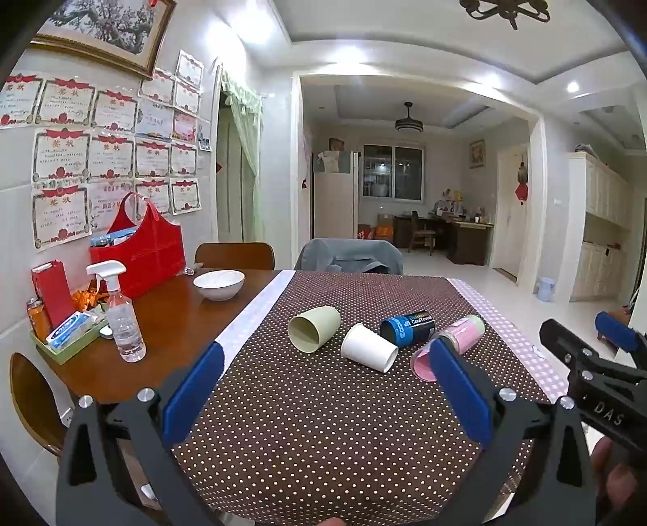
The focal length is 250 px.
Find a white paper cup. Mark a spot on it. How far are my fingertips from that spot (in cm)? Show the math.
Where the fingertips would meet: at (325, 336), depth ≈ 13.1 cm
White paper cup: at (369, 353), depth ≈ 41.1 cm
Forward = object depth − fingertip depth = 41.1 − 13.1 = 28.0 cm
Right of the fingertips ≈ 7.6 cm
Down from the fingertips ≈ 10.6 cm
Total distance = √(forward² + right² + down²) = √(28.0² + 7.6² + 10.6²) = 30.9 cm
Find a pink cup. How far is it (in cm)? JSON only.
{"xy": [465, 334], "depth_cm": 42.3}
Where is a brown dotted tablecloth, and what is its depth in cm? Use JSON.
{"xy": [324, 425], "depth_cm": 30.2}
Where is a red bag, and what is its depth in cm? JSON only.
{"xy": [140, 251], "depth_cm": 69.6}
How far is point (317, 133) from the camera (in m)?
4.038
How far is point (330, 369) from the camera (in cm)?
43.0
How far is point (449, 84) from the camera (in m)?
1.918
